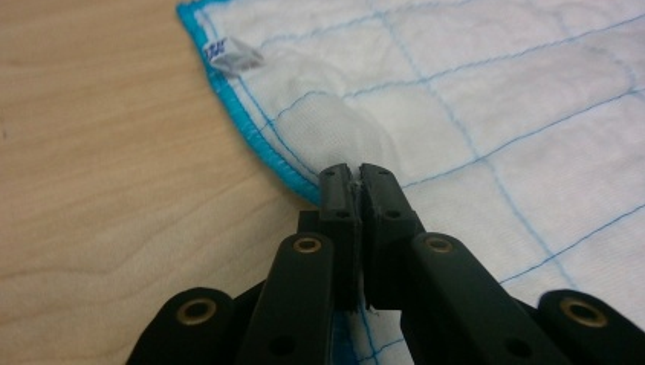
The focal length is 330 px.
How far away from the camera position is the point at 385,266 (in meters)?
0.077

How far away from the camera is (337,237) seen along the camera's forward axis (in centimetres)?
7.8

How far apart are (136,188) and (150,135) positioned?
0.078 feet

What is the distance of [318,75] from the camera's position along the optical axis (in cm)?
14.0

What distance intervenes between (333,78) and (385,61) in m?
0.032

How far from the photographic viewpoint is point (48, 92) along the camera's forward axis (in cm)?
13.7

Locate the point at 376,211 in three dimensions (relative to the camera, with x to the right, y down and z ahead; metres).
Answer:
(0.013, 0.007, 0.078)

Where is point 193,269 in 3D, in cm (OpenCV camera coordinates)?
(-4.2, 2.8, 10.8)

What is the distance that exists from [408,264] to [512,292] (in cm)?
6.2

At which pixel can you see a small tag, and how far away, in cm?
(233, 57), 14.3 cm

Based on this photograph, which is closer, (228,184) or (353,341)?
(353,341)

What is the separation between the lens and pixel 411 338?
0.232ft

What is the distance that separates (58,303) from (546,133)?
194mm

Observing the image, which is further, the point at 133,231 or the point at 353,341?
the point at 133,231

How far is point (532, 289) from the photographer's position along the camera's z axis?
0.111 metres

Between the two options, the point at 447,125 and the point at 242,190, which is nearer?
the point at 242,190

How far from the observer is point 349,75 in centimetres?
15.2

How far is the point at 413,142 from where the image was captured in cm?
13.7
